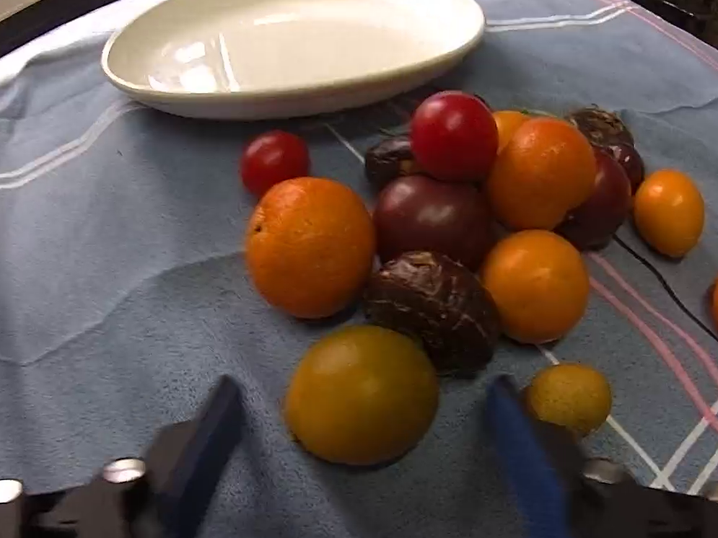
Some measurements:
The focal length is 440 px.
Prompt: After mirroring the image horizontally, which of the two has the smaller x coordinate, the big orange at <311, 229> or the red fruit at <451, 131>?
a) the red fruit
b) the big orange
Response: a

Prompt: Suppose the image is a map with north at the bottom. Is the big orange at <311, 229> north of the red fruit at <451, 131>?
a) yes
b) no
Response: a

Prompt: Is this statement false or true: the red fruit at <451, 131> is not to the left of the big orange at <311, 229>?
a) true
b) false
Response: a

